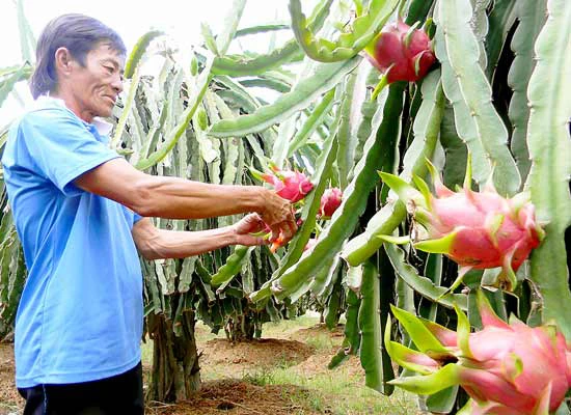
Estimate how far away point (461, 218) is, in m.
0.551
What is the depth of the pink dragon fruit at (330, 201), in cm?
122.9
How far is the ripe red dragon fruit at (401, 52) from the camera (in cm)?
88.5
